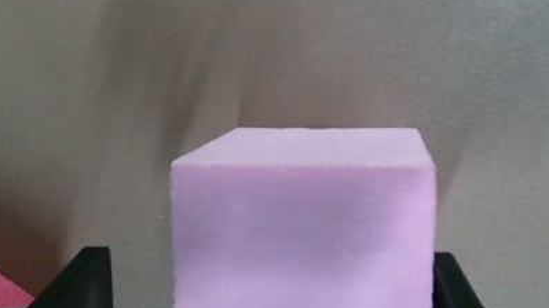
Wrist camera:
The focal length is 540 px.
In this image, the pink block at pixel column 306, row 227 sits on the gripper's right.
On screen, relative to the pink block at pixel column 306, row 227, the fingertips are lower.
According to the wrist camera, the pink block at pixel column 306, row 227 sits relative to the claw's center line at 3.2 cm up.
